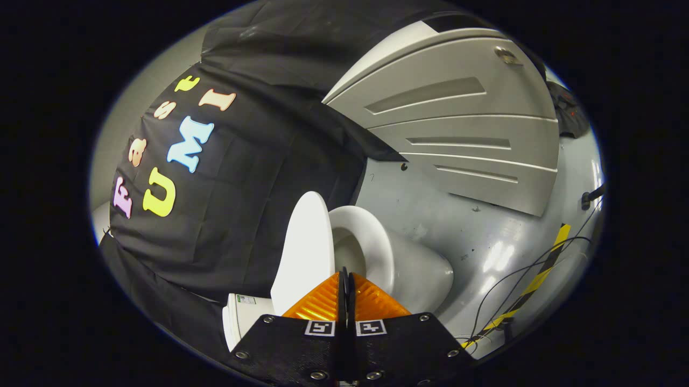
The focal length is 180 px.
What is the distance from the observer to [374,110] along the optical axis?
0.884 feet

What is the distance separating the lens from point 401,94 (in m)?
0.191

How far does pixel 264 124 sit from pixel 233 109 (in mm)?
299

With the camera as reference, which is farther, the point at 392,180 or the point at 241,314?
the point at 392,180

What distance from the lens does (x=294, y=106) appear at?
0.954 metres

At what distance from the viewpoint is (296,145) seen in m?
1.025

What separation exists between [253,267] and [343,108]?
3.557 feet

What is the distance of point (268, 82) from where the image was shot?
2.573ft

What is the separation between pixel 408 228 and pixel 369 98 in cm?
59.4

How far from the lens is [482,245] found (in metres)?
0.418

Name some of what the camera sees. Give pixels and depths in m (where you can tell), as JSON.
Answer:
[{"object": "round metal knob", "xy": [506, 54]}, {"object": "toilet", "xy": [414, 269]}, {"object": "grey cabinet", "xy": [463, 123], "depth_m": 0.185}, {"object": "tank", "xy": [237, 317]}, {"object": "seat ring", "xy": [372, 242]}, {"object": "grey floor", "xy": [484, 236], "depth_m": 0.420}]

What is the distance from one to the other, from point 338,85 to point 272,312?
2.168 ft

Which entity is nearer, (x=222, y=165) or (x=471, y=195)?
(x=471, y=195)

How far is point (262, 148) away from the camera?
3.108 ft

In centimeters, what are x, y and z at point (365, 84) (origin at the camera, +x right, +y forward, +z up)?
(2.2, 19.9, 19.0)

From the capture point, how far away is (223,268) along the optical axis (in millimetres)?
819

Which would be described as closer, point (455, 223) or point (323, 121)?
point (455, 223)

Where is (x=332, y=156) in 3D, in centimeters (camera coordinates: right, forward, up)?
(-11.2, 111.1, 33.3)
